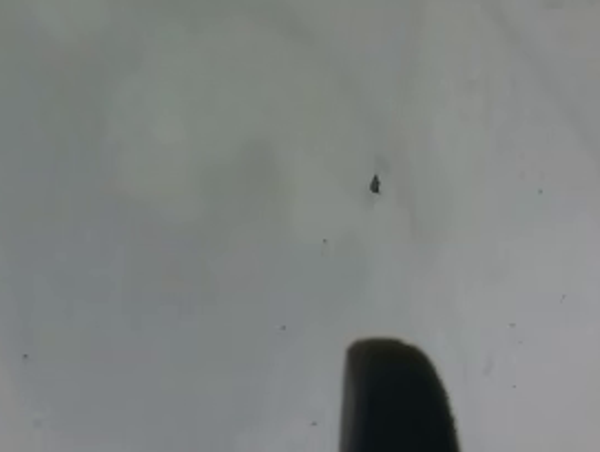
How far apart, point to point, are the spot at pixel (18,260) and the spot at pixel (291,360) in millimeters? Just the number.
76
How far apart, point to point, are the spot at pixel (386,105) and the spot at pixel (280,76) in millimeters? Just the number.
39
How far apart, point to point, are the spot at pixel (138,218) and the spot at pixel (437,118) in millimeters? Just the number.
108
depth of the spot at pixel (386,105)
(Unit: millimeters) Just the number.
335
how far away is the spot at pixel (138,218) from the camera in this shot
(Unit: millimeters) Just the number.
270
